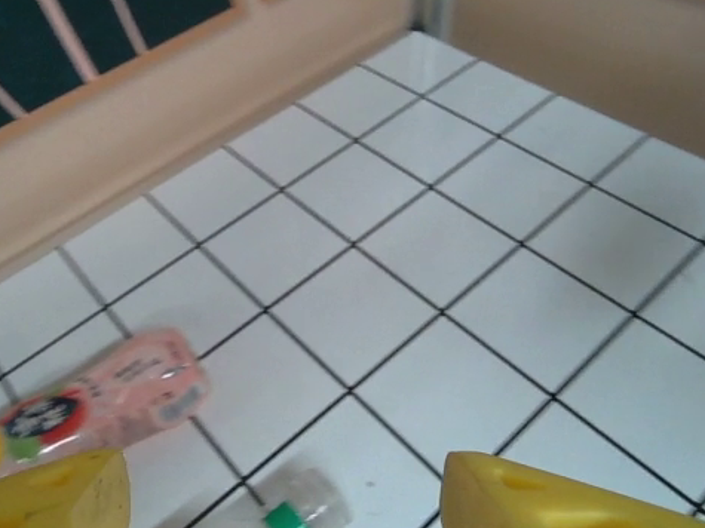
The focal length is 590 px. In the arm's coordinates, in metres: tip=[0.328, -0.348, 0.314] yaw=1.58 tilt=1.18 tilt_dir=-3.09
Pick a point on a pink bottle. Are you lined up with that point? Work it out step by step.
Pink bottle: pixel (92, 404)
Where the gripper would land if it went straight down: below the picture
Gap right in the picture: about -0.149 m
Gap up in the picture: about 0.150 m
Picture right, in the arm's axes = (cos(yaw), sin(yaw)) = (cos(1.58), sin(1.58)) = (-0.009, 1.000)
Picture up, in the arm's axes = (-sin(yaw), cos(yaw)) = (-1.000, -0.009)
Move = gap right * picture right + gap up * picture up = -0.149 * (-0.009, 1.000) + 0.150 * (-1.000, -0.009) = (-0.149, -0.150) m
Goal = tip + move = (0.328, -0.348) + (-0.149, -0.150) = (0.179, -0.498) m
Length of the move = sqrt((-0.149)^2 + (-0.150)^2) = 0.211 m
Lined up (within 0.02 m)? 0.211 >= 0.02, so no
